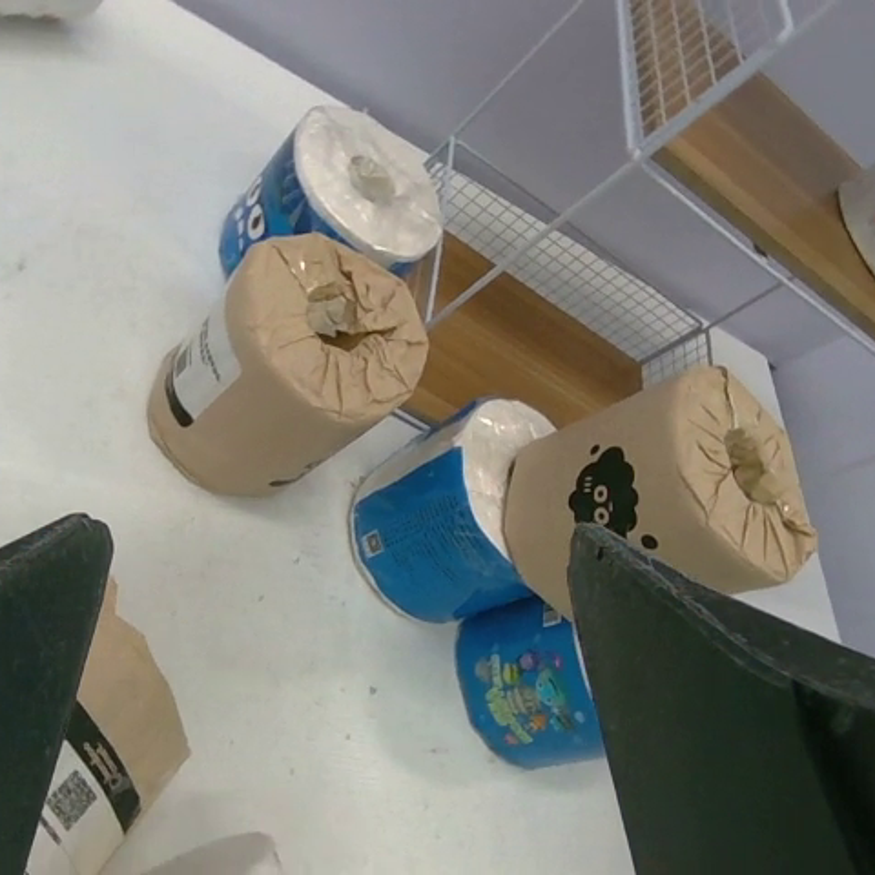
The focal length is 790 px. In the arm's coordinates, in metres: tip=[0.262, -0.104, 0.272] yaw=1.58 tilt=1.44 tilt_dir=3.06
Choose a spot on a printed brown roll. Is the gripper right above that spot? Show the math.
Printed brown roll: at (669, 469)
Going straight down, the gripper lands at: (3, 737)
Error right in the image ≈ 0.200 m
Error up in the image ≈ 0.101 m
Image right, in the arm's axes = (cos(yaw), sin(yaw)) = (cos(1.58), sin(1.58)) = (-0.009, 1.000)
Image up, in the arm's axes = (-sin(yaw), cos(yaw)) = (-1.000, -0.009)
Move = error right × image right + error up × image up = 0.200 × (-0.009, 1.000) + 0.101 × (-1.000, -0.009) = (-0.103, 0.199) m
Goal = tip + move = (0.262, -0.104) + (-0.103, 0.199) = (0.159, 0.095) m
Distance to move = √((-0.103)² + 0.199²) = 0.224 m
Lined up (within 0.02 m)? 0.224 ≥ 0.02, so no
